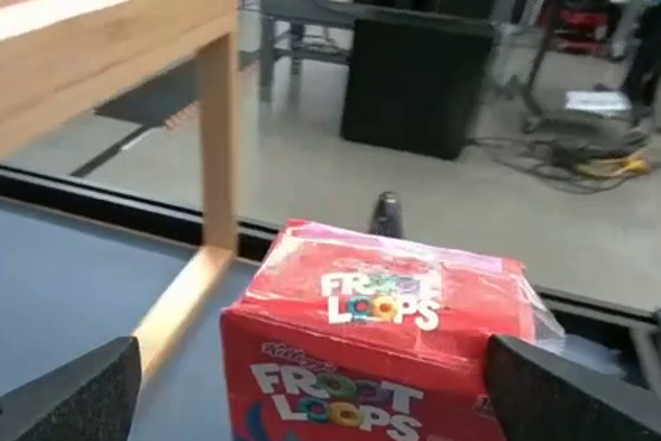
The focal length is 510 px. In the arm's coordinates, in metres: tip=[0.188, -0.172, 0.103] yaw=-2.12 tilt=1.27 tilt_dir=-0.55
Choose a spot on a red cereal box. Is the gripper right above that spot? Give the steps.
Red cereal box: pixel (367, 313)
Where the gripper would land: below the picture
Offset right in the picture: about 0.011 m
Offset up in the picture: about 0.014 m
Picture right, in the arm's axes = (cos(yaw), sin(yaw)) = (cos(-2.12), sin(-2.12)) = (-0.522, -0.853)
Picture up, in the arm's axes = (-sin(yaw), cos(yaw)) = (0.853, -0.522)
Move = offset right * picture right + offset up * picture up = 0.011 * (-0.522, -0.853) + 0.014 * (0.853, -0.522) = (0.006, -0.017) m
Target = tip + move = (0.188, -0.172) + (0.006, -0.017) = (0.194, -0.189) m
Distance to move = sqrt(0.006^2 + (-0.017)^2) = 0.018 m
Lined up (within 0.02 m)? 0.018 < 0.02, so yes
